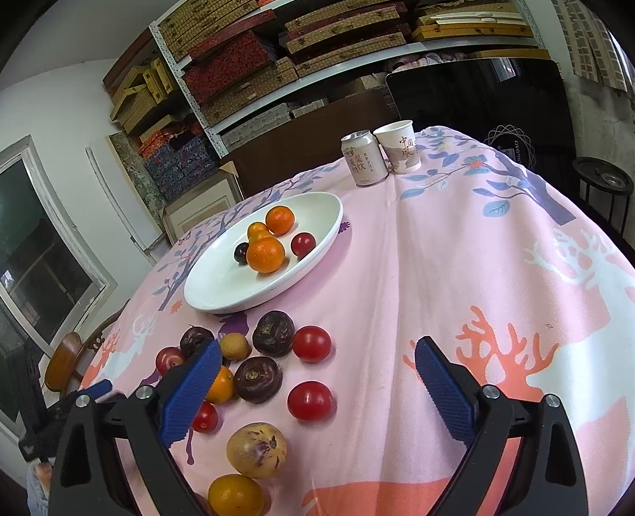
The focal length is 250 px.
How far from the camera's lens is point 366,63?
0.871 m

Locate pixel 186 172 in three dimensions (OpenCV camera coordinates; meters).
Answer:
(-0.819, -0.546, 1.364)

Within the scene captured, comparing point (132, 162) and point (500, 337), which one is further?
point (132, 162)

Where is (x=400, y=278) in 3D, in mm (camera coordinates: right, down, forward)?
(74, 18, 218)

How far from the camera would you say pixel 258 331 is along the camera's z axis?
21.7cm

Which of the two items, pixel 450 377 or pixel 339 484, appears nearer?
pixel 450 377

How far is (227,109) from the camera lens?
105.0 centimetres

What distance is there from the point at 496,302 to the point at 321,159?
3.656 feet

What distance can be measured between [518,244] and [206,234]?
2.083 ft

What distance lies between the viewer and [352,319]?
0.682ft

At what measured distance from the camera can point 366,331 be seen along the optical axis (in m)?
0.191

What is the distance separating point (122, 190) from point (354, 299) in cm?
165.1

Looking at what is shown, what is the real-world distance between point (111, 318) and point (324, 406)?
1.166 metres

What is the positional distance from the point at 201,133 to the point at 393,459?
157.3 cm

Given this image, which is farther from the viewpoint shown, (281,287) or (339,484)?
(281,287)

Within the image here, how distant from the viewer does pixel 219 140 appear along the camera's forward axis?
1.191m

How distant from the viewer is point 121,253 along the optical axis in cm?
116.2

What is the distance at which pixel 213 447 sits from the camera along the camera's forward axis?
152 mm

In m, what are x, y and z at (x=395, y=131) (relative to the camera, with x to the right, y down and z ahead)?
(0.124, -0.205, 0.354)

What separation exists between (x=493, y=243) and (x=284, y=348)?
208mm

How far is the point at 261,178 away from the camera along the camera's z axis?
4.023 feet

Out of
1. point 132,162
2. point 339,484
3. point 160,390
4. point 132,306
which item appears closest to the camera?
point 160,390

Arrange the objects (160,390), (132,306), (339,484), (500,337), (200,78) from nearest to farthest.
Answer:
(160,390) < (339,484) < (500,337) < (132,306) < (200,78)
